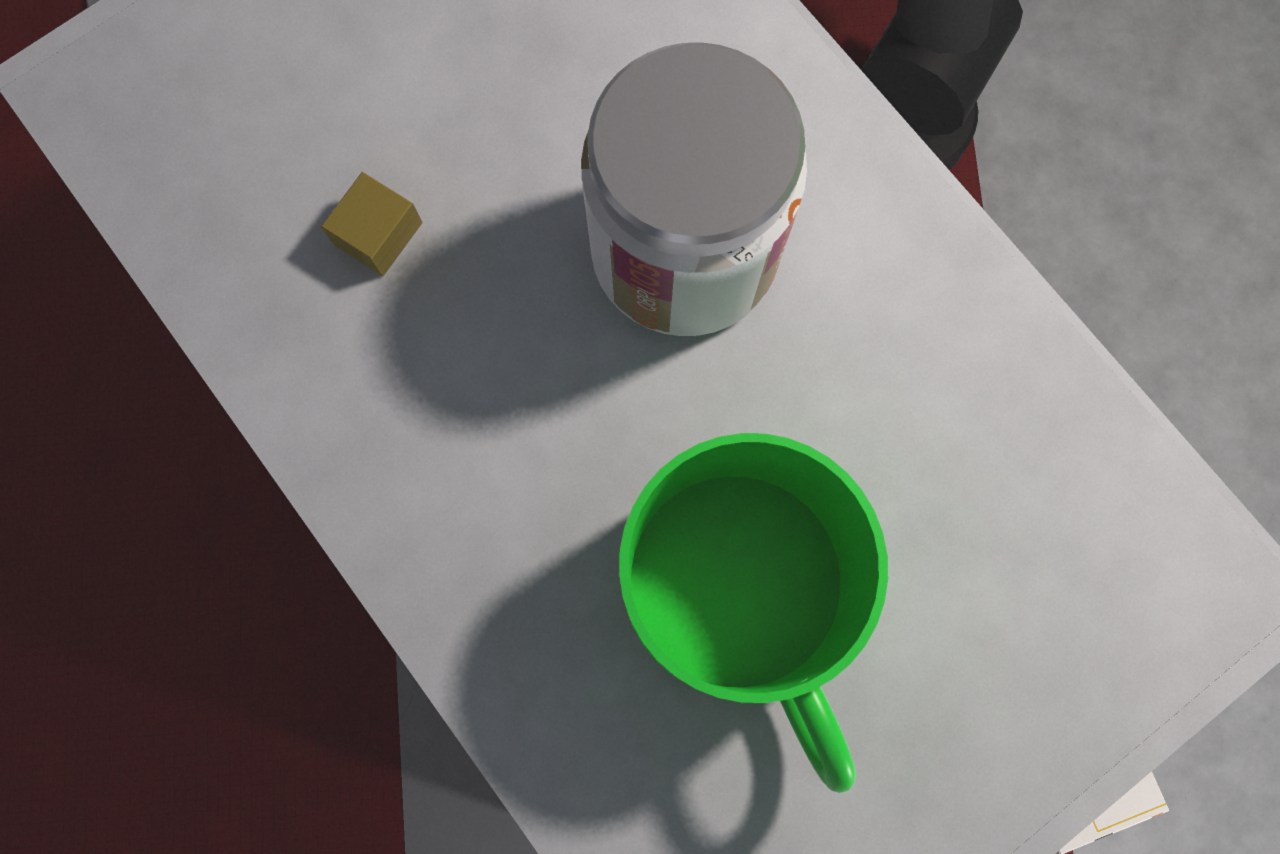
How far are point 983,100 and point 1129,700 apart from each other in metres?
1.410

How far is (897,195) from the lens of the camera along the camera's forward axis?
0.464 m

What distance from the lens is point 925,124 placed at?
2.893 ft

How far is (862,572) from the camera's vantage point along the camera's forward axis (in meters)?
0.385

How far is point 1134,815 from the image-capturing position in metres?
0.691

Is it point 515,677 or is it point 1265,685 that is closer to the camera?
point 515,677

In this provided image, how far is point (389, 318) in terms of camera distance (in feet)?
1.490

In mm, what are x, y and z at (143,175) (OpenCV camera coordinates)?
(-207, -105, 467)

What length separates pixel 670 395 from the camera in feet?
1.468

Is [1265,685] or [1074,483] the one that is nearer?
[1074,483]

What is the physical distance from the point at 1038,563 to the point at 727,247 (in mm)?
182

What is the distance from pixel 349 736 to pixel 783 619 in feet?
1.876

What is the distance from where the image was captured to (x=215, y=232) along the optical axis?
0.462 metres

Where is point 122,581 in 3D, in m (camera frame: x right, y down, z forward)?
(-0.422, 0.126, 0.915)

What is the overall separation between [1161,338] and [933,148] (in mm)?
810

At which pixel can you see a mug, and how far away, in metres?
(758, 579), 0.429 metres

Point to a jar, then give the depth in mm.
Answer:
(691, 186), 358 mm

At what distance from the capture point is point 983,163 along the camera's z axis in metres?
1.643

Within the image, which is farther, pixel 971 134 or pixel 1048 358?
pixel 971 134
